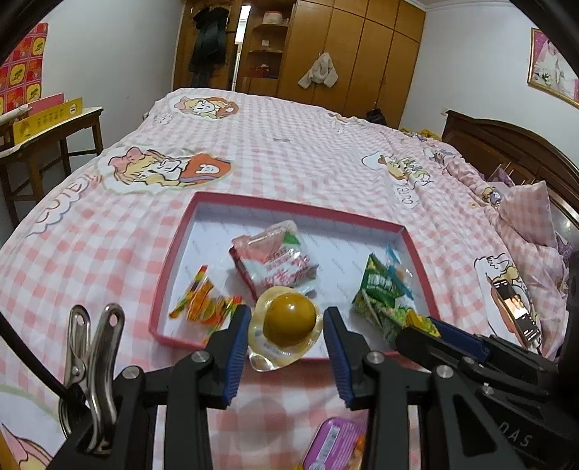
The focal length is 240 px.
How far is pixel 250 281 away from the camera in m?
0.20

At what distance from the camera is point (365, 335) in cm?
21.3

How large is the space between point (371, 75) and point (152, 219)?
3008 mm

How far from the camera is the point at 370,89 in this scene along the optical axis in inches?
93.18

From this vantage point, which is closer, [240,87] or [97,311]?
[97,311]

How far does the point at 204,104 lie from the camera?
83.8 centimetres

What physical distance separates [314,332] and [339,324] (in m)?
0.02

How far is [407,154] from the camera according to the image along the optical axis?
2.908 ft

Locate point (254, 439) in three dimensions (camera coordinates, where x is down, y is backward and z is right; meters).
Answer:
(0.152, -0.126, -0.026)

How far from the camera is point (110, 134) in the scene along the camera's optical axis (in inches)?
58.40

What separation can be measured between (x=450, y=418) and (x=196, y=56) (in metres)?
3.24

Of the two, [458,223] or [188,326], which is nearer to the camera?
[188,326]

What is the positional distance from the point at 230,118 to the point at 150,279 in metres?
0.75

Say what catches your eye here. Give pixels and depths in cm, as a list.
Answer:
- jelly cup [289, 327]: 10.5 cm
- bed [295, 142]: 70.8 cm
- red tray [295, 209]: 28.7 cm

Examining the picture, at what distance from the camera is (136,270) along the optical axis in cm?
20.3

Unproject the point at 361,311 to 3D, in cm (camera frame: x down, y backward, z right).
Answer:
(7.5, -21.8, 7.2)

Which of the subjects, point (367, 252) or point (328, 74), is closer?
point (367, 252)

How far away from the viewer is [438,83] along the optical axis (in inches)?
71.90
